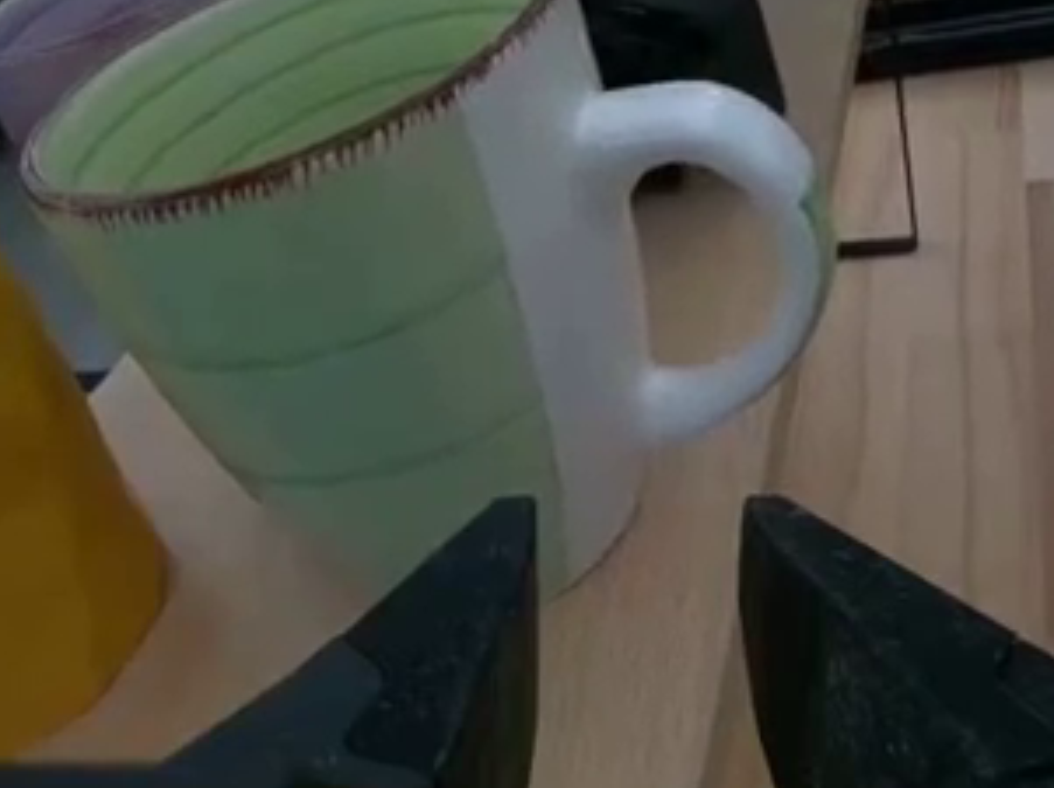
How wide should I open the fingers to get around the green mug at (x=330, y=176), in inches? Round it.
4in
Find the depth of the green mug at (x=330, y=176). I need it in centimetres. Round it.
14cm
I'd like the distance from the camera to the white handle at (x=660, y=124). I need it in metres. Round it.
0.16m
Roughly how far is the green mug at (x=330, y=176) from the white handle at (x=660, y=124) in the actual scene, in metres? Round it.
0.05m
